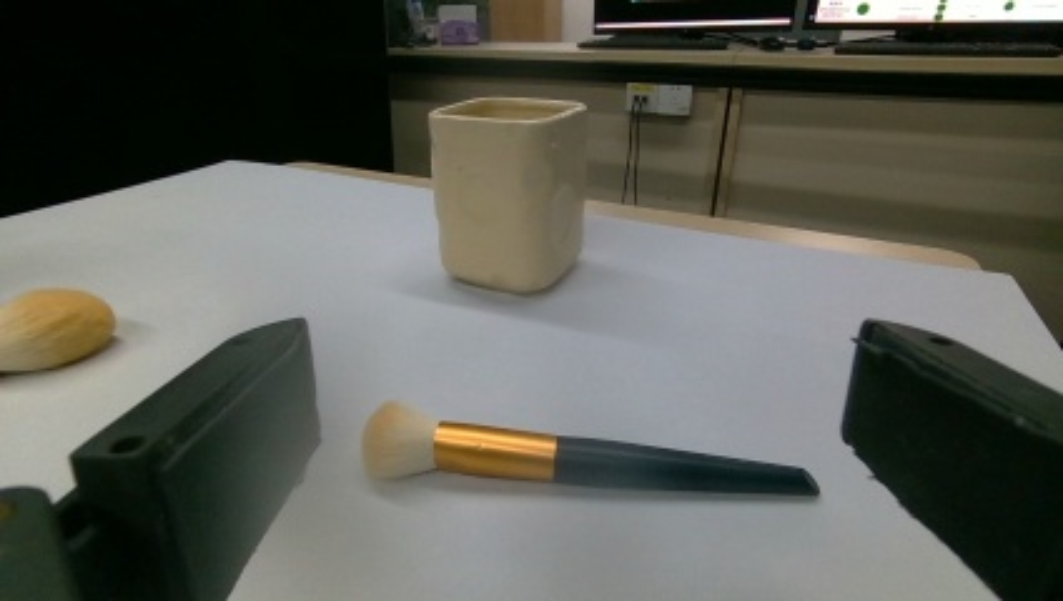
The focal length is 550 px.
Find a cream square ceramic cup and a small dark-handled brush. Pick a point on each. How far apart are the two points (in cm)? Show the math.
Cream square ceramic cup: pixel (507, 141), depth ≈ 29.9 cm
Small dark-handled brush: pixel (414, 444), depth ≈ 20.4 cm
Gap in the image plane ≈ 14.5 cm
Depth gap = 29.9 - 20.4 = 9.5 cm
Straight-line distance = √(gap in the image plane² + depth gap²) = √(14.5² + 9.5²) = 17.3 cm
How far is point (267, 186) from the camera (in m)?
0.58
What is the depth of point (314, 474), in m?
0.21
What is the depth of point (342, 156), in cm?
154.4
